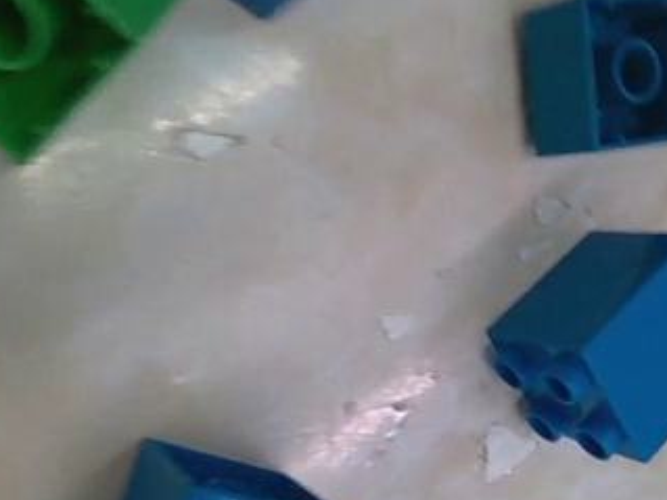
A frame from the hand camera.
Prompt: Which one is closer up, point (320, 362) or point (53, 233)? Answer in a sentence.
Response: For point (320, 362) versus point (53, 233), closer to the camera is point (53, 233).

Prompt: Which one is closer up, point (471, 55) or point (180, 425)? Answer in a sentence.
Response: For point (471, 55) versus point (180, 425), closer to the camera is point (180, 425).

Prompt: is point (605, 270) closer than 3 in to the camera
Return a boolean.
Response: False

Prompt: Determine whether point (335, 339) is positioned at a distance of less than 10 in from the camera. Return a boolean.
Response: True

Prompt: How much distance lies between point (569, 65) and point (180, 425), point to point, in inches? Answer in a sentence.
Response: The segment joining point (569, 65) and point (180, 425) has a length of 4.2 in.

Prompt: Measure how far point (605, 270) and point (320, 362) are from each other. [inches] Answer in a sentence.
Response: Taking depth into account, point (605, 270) and point (320, 362) are 2.5 in apart.

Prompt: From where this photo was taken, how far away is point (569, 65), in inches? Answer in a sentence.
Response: The distance between the lens and point (569, 65) is 6.7 in.

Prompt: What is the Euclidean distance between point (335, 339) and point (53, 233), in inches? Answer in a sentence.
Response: The vector from point (335, 339) to point (53, 233) has a length of 2.3 in.

